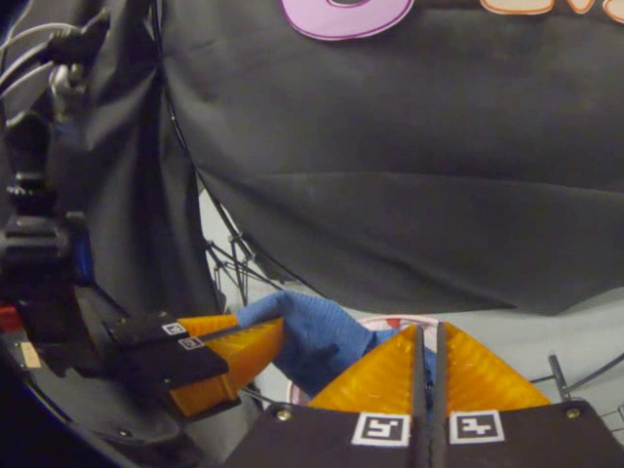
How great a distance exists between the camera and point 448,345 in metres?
0.113

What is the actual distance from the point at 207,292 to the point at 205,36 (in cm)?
83.1

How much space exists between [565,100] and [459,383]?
50.0cm

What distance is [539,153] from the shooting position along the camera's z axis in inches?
15.87

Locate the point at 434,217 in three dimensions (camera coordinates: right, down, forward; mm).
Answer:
(254, -37, 614)

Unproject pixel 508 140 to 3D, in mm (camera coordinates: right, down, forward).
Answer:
(316, -176, 417)

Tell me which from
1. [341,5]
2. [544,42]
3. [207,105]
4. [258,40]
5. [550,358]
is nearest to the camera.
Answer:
[544,42]

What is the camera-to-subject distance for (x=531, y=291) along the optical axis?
0.717 meters

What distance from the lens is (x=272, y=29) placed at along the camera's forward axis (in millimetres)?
470

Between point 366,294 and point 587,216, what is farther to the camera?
point 366,294

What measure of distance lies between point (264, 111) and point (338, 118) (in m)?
0.170

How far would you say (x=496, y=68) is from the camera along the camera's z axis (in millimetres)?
346

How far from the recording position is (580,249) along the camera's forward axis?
0.515 metres

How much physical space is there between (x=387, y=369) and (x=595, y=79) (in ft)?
1.725

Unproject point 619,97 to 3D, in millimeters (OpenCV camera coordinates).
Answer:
(454, -241, 257)

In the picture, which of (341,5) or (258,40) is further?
(258,40)

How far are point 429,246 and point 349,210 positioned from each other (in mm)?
208

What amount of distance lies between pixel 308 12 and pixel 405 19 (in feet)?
0.596

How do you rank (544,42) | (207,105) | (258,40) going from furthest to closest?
(207,105) → (258,40) → (544,42)

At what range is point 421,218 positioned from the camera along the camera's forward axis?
630 mm

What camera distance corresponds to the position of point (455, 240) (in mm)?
642

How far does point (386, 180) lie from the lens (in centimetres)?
59.4

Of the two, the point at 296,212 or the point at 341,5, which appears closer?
the point at 341,5
